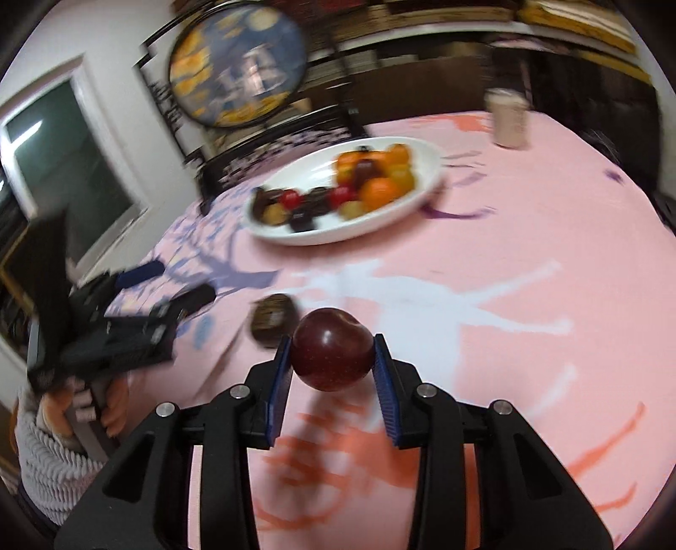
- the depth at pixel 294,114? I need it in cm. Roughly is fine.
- It's roughly 110 centimeters from the lens.
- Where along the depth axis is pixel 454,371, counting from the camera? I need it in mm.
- Approximately 130 millimeters.
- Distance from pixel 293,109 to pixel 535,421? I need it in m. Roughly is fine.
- About 1.37 meters.
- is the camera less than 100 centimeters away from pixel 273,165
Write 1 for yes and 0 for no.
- 1
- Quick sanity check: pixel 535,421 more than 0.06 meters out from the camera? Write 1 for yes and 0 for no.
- 1
